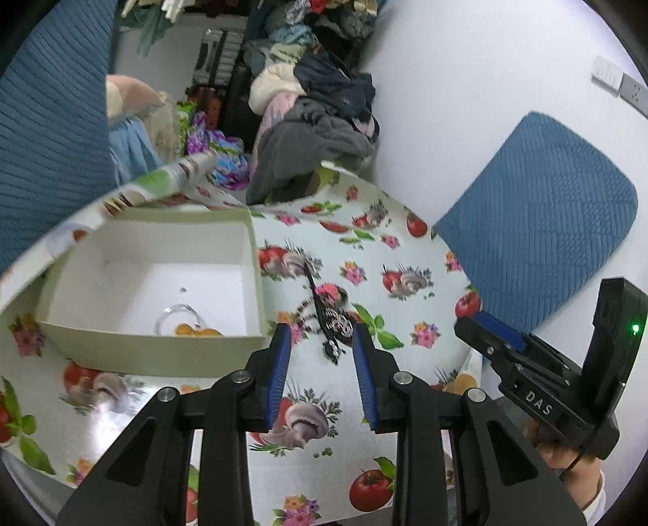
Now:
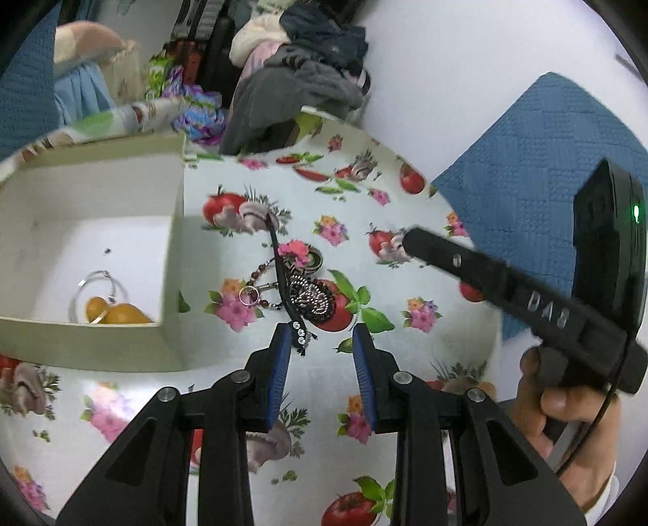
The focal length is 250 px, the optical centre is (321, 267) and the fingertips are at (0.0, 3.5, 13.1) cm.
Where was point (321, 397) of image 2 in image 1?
[350, 393]
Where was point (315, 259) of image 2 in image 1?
[342, 296]
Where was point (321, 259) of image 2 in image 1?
[347, 296]
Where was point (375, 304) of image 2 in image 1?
[388, 328]
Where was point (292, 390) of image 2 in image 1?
[329, 387]
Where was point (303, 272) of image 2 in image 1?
[334, 306]
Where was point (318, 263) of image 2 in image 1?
[345, 299]
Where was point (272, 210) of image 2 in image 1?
[308, 260]
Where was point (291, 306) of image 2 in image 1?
[327, 331]
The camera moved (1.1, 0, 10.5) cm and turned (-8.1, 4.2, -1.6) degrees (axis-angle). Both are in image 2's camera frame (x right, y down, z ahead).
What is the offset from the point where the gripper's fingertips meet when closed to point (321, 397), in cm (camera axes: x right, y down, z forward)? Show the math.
Same point in image 1: (350, 393)
Lens distortion: too large to triangulate
Estimated depth ≈ 21.8 cm
Right of the camera ≈ 0.0 cm
Down from the camera ≈ 12.6 cm
Offset = (right, down, depth) − fingertips = (0.0, 12.6, 21.8) − (0.0, 3.5, 13.1) = (0.0, 9.1, 8.7) cm
Between the fingers? no
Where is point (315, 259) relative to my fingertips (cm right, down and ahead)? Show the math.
Same point in image 1: (342, 296)
Lens distortion: small
Corrected for the turn = (342, 296) rotated by (8.1, -4.2, 1.6) degrees = (323, 261)
Disparity in x = 323 − 315 = 8 px, too small to triangulate
Estimated depth ≈ 28.6 cm
Right of the camera = (x − centre x) × depth ÷ focal length = (315 − 321) × 28.6 ÷ 250 = -0.7 cm
Down from the camera = (y − centre y) × depth ÷ focal length = (259 − 267) × 28.6 ÷ 250 = -0.9 cm
Offset = (right, down, depth) − fingertips = (-0.7, -0.9, 28.6) − (0.0, 3.5, 13.1) = (-0.7, -4.4, 15.5) cm
Between the fingers? no
